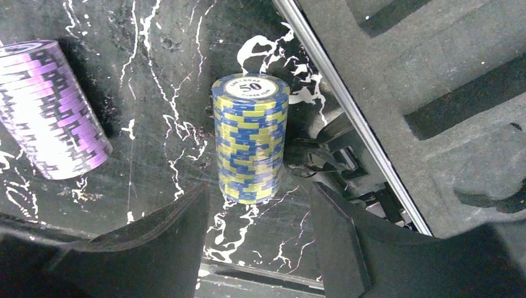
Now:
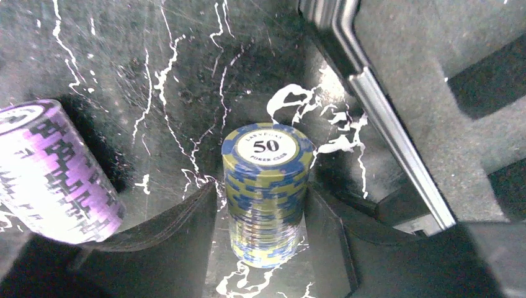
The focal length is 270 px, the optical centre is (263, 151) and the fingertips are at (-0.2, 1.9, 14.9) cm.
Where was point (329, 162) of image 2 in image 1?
[294, 114]
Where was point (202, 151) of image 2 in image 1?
[181, 97]
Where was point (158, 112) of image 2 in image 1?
[143, 57]
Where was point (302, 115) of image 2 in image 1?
[268, 66]
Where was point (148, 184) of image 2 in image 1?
[133, 128]
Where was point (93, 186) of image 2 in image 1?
[83, 118]
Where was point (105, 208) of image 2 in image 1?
[93, 141]
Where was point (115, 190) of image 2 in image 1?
[104, 132]
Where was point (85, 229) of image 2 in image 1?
[74, 156]
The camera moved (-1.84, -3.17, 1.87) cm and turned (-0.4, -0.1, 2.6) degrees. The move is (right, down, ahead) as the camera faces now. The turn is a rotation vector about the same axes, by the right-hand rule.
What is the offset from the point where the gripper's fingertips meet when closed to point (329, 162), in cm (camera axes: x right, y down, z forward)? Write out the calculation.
Same point in image 1: (294, 114)
Lens distortion: small
Corrected for the turn = (294, 114) rotated by (0.4, 0.1, -2.6) degrees = (293, 111)
Disparity in y = 111 − 162 = -51 px
Pixels from centre = 111 − 151 = -40 px
Depth = (focal length × move down − pixels from centre × move ahead) ÷ disparity = (270 × (-3.17) − (-40) × 1.87) ÷ (-51) = (-855.9 − (-74.8)) ÷ (-51) = -781.1 ÷ (-51) = 15.3 cm
Right of the camera = (x − centre x) × depth ÷ focal length = (329 − 263) × 15.3 ÷ 270 = 3.7 cm
Down from the camera = (y − centre y) × depth ÷ focal length = (162 − 151) × 15.3 ÷ 270 = 0.6 cm
From the fingertips = (right, down, depth) − fingertips = (3.7, 0.6, 15.3) − (-0.2, 1.9, 14.9) = (3.9, -1.3, 0.4) cm
If I closed now, would that point be between the fingertips? maybe
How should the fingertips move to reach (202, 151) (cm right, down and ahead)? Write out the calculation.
Same point in image 1: (181, 97)
Lens distortion: small
Corrected for the turn = (181, 97) rotated by (0.4, 0.1, -2.6) degrees = (179, 99)
Disparity in y = 99 − 151 = -52 px
Pixels from centre = 99 − 151 = -52 px
Depth = (focal length × move down − pixels from centre × move ahead) ÷ disparity = (270 × (-3.17) − (-52) × 1.87) ÷ (-52) = (-855.9 − (-97.24)) ÷ (-52) = -758.66 ÷ (-52) = 14.6 cm
Right of the camera = (x − centre x) × depth ÷ focal length = (202 − 263) × 14.6 ÷ 270 = -3.3 cm
Down from the camera = (y − centre y) × depth ÷ focal length = (151 − 151) × 14.6 ÷ 270 = 0.0 cm
From the fingertips = (right, down, depth) − fingertips = (-3.3, 0.0, 14.6) − (-0.2, 1.9, 14.9) = (-3.1, -1.9, -0.3) cm
If I closed now, would that point be between the fingertips? maybe
